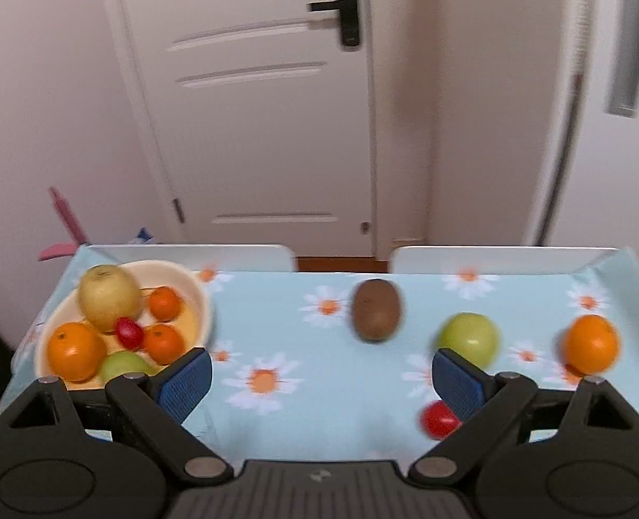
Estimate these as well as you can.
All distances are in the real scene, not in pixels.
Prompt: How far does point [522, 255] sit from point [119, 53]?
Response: Around 131.0 centimeters

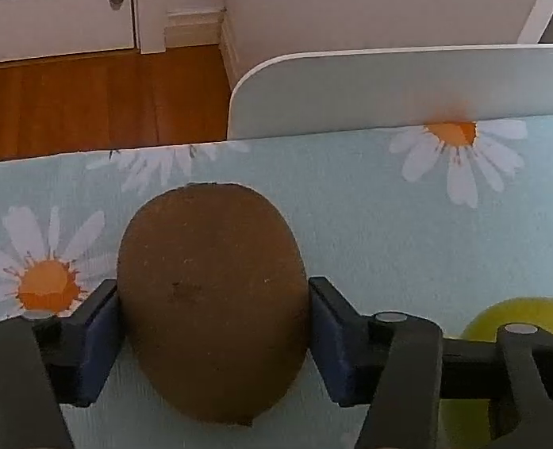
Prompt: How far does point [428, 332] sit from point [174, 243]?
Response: Around 6.3 centimeters

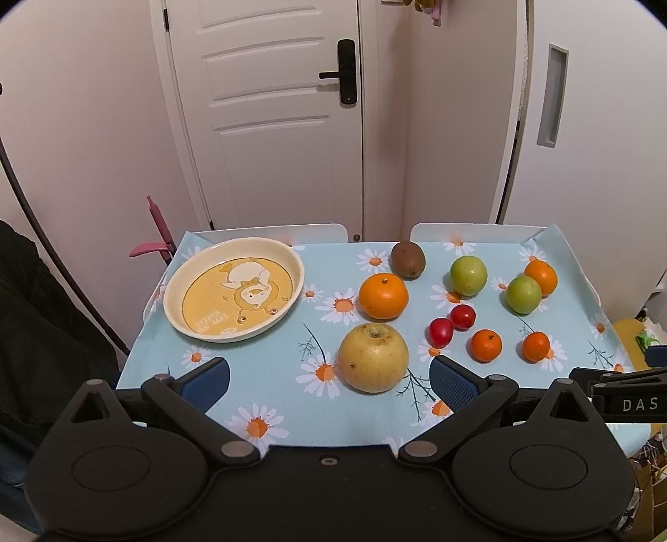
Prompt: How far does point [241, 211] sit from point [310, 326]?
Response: Around 120.2 centimeters

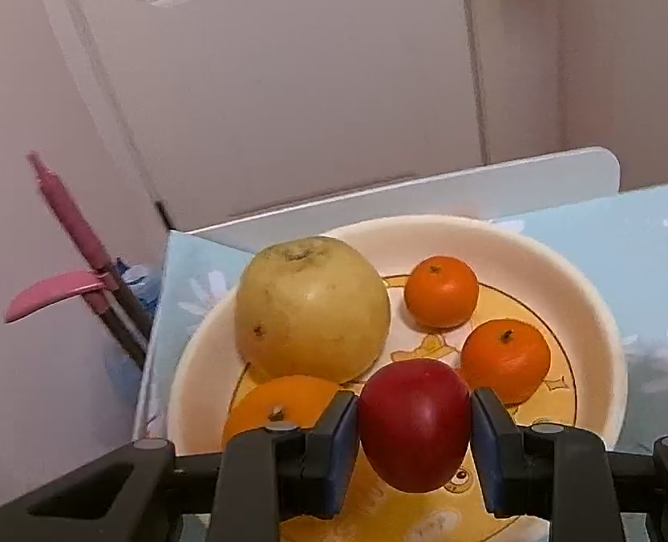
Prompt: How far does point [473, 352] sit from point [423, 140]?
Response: Around 111.1 centimeters

